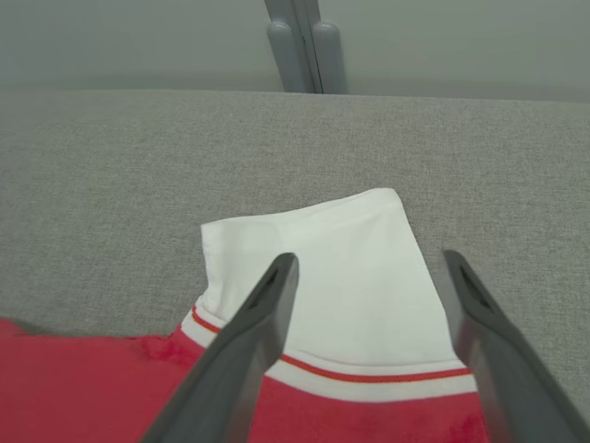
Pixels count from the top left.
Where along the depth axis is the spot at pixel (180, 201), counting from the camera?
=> Around 252mm
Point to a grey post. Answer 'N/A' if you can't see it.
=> (301, 35)
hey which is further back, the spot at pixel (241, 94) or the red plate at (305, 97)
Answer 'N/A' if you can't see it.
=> N/A
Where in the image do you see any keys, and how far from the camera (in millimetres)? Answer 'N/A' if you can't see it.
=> N/A
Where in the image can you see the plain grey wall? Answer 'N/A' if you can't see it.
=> (539, 28)
